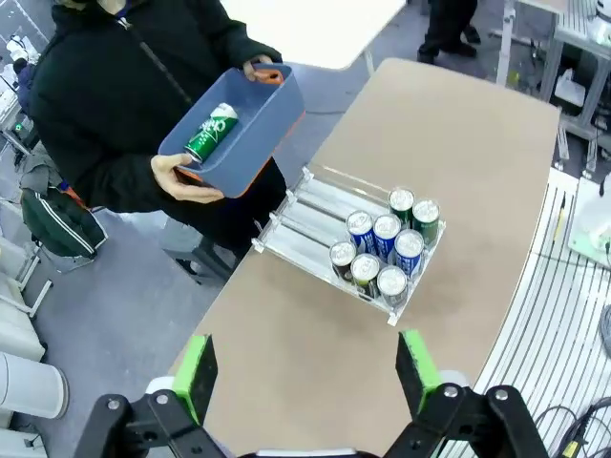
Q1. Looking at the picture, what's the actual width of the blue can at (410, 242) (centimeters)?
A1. It's about 4.8 cm across.

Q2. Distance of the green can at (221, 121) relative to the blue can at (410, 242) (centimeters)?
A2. Around 44.4 cm.

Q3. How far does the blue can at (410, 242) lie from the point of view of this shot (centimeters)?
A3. Depth: 58.8 cm.

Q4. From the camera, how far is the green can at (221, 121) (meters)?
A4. I'd say 0.672 m.

